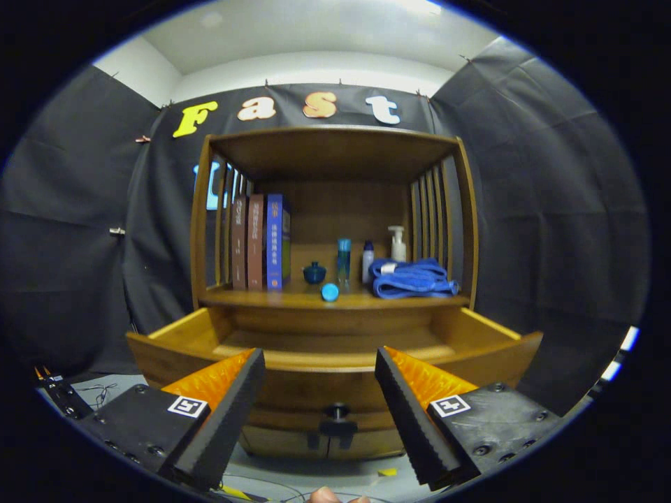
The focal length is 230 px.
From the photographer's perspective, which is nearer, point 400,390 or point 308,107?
point 400,390

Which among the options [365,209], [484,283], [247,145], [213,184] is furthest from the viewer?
[213,184]

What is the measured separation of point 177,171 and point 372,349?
1329 mm

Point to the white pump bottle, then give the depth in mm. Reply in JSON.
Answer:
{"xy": [397, 244], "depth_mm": 644}

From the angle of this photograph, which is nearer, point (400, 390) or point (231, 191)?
point (400, 390)

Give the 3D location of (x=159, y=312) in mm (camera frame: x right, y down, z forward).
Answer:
(-978, 381, 951)

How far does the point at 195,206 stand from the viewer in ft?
1.210

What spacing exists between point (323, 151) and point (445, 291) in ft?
1.467

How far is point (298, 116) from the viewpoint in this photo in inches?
41.86

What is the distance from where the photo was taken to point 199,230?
38.0 cm

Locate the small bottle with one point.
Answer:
(368, 261)

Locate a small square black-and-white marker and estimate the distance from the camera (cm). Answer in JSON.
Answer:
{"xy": [188, 406], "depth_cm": 5.3}

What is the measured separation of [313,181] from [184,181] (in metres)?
0.784

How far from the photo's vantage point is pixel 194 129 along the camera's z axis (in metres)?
1.008

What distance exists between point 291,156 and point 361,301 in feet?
1.381

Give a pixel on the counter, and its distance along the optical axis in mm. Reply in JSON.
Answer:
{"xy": [289, 299], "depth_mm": 431}

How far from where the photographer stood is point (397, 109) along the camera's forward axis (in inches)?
44.34

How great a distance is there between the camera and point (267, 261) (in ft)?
1.848

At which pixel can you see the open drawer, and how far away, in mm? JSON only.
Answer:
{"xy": [331, 349], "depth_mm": 411}

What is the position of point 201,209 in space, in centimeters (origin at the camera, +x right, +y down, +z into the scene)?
(-25.8, -9.8, 38.5)

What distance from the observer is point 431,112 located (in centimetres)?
115.8

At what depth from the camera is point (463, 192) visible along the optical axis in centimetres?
41.1
